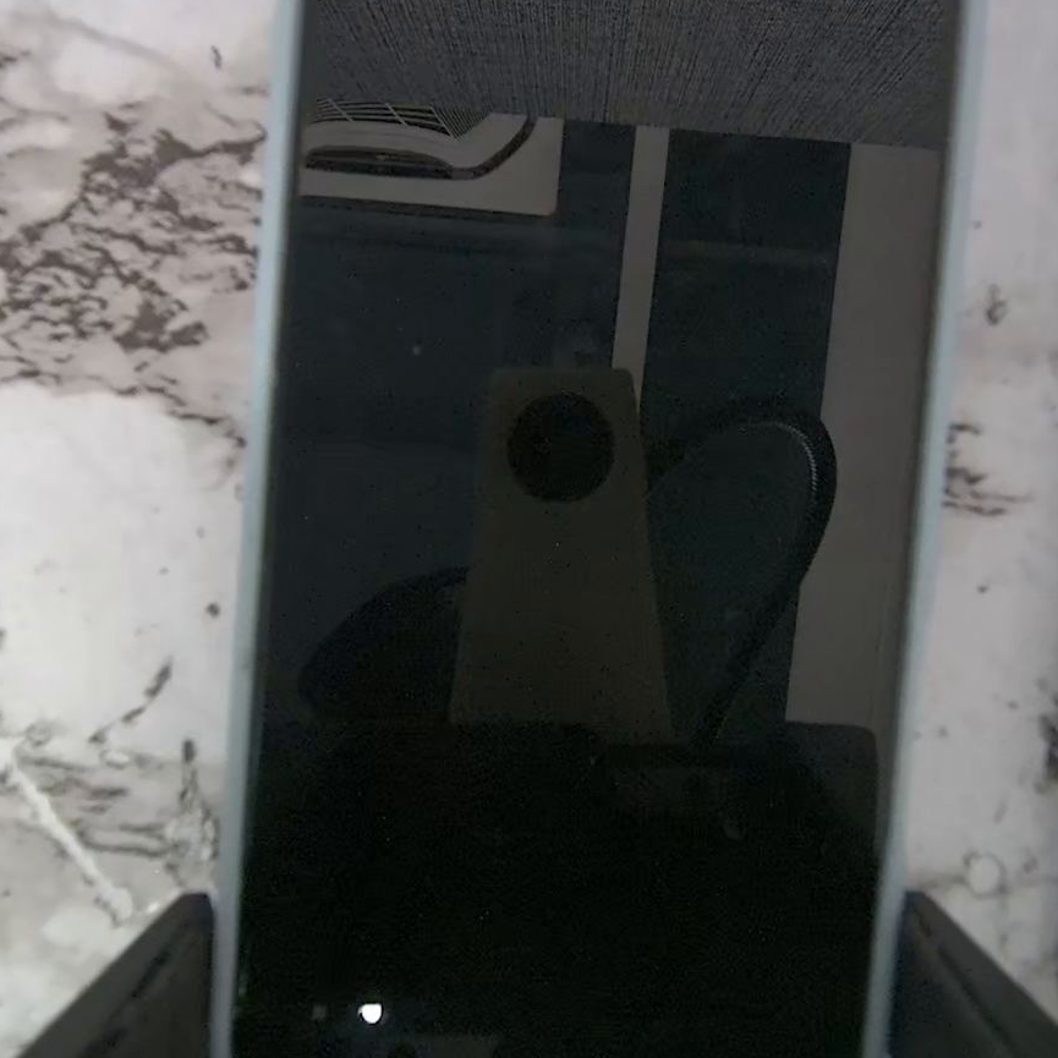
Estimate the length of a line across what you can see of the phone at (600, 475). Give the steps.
Real size ≈ 7.4 cm
Edges: (250, 445), (935, 504)
Apparent size = √((935 − 250)² + (504 − 445)²) = 688 px
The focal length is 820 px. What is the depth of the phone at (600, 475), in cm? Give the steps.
Depth = focal length × real size ÷ apparent size = 820 × 7.4 ÷ 688 = 8.8 cm
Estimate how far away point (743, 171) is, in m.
0.088
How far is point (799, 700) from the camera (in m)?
0.088
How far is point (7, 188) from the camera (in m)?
0.098
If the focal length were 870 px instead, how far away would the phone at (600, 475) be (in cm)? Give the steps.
Depth = focal length × real size ÷ apparent size = 870 × 7.4 ÷ 688 = 9.4 cm
